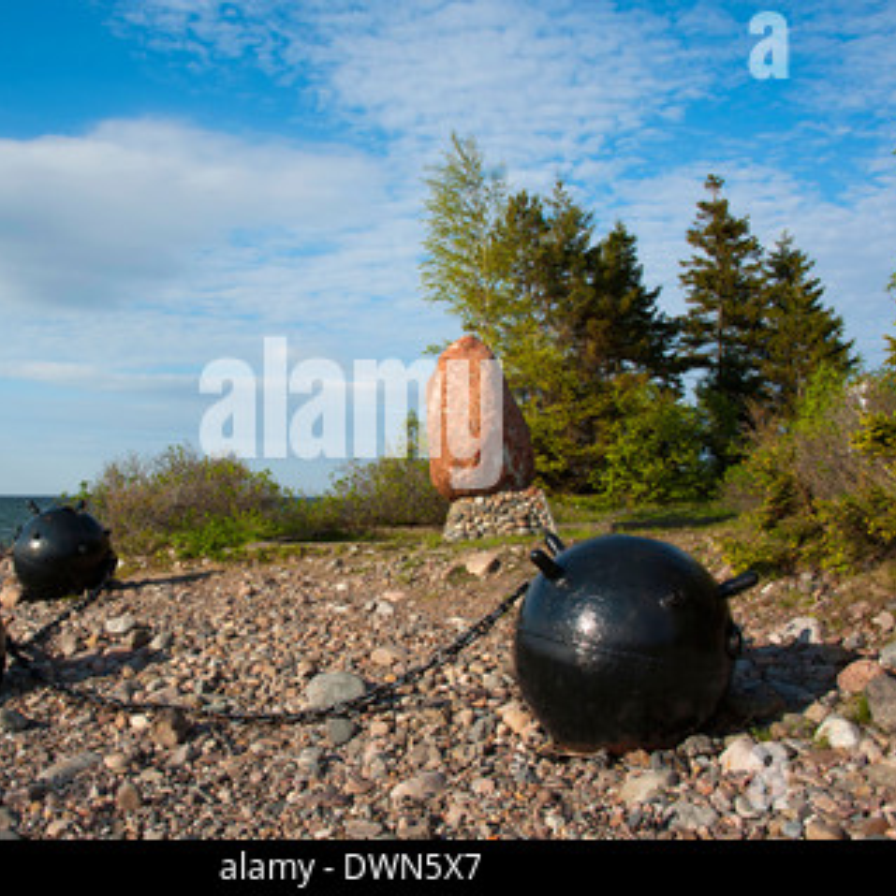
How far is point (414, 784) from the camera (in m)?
4.566
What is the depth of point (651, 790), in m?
4.348
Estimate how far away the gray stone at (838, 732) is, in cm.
458.8
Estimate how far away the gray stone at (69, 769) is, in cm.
496.5
